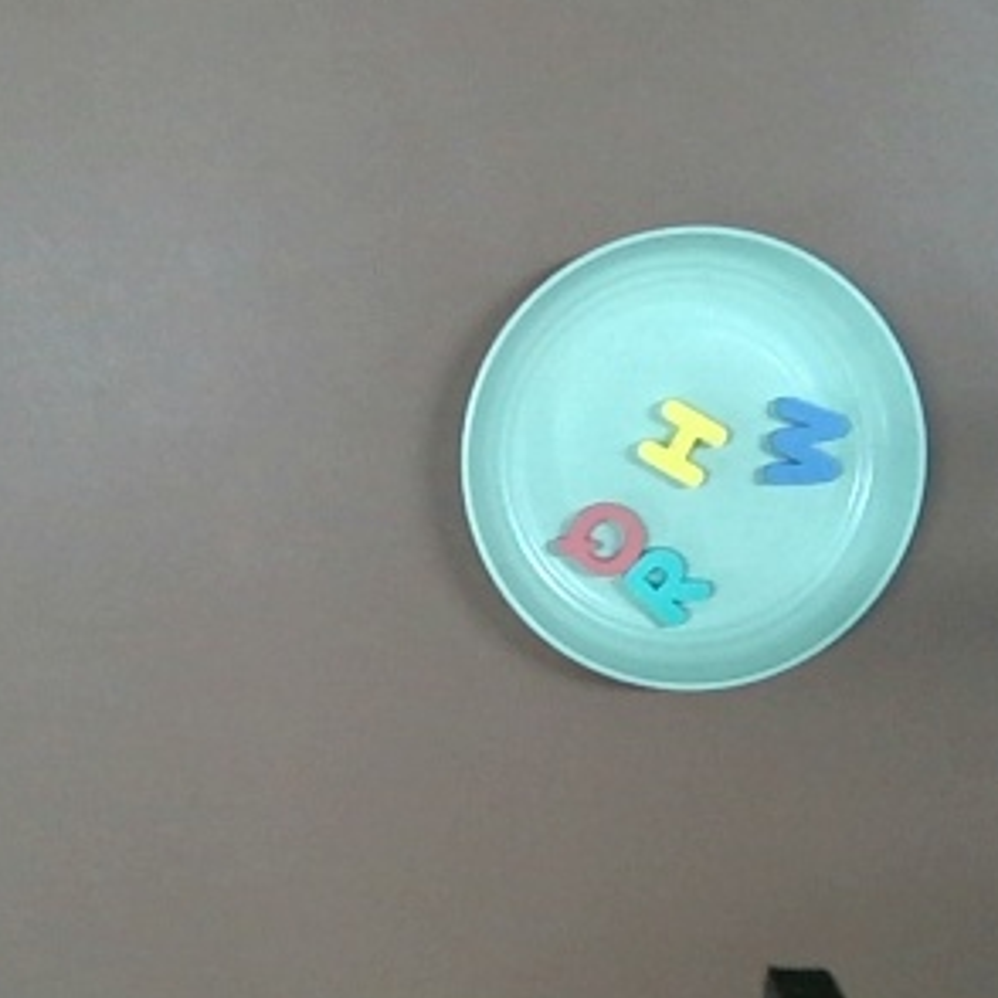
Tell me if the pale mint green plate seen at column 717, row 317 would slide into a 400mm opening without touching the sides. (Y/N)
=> Y.
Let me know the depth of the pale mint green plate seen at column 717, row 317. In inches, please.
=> 22.7
